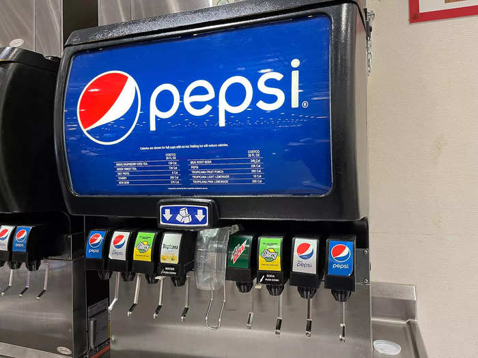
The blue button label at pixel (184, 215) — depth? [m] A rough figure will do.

1.2 m

